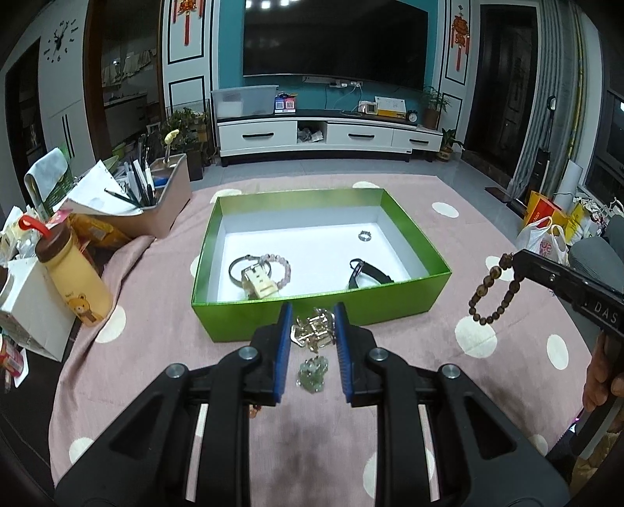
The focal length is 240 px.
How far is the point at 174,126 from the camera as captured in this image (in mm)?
1476

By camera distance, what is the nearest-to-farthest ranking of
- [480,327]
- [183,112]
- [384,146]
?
[480,327] → [183,112] → [384,146]

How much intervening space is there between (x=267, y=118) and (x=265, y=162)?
14.90 inches

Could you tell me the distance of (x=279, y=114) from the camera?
63.56 inches

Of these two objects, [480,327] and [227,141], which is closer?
[480,327]

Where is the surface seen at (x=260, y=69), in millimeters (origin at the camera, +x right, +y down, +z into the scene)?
(-414, -1434, 1510)

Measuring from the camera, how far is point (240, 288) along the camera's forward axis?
11.91 inches

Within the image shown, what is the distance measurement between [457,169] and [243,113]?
214.9 centimetres

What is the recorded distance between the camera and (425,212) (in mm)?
484

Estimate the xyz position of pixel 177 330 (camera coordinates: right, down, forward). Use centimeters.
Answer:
(-16.4, 10.1, 24.6)

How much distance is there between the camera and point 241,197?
353mm

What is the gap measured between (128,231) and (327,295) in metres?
0.374

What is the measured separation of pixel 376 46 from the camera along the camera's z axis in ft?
4.946

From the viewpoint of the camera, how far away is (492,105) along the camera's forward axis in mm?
1911

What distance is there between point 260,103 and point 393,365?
1.873 m

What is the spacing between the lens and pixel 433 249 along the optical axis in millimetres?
271

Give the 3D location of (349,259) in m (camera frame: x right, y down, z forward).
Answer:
(0.057, 0.019, 0.356)

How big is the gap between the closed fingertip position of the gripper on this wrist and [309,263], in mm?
217

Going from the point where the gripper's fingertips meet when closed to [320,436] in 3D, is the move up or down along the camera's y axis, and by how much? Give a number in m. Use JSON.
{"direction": "down", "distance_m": 0.140}

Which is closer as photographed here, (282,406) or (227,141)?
(282,406)

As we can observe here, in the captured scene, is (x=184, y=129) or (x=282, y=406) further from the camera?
(x=184, y=129)

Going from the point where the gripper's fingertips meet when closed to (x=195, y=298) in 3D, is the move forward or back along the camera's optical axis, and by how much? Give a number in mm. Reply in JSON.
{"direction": "forward", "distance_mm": 73}

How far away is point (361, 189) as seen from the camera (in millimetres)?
382

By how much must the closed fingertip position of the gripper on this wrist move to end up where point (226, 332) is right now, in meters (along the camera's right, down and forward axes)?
(-0.089, 0.054, 0.098)

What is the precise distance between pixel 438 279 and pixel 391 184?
1.303ft

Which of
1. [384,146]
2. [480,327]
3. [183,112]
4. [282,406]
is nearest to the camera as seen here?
[282,406]

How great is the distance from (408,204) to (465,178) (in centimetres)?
203.7
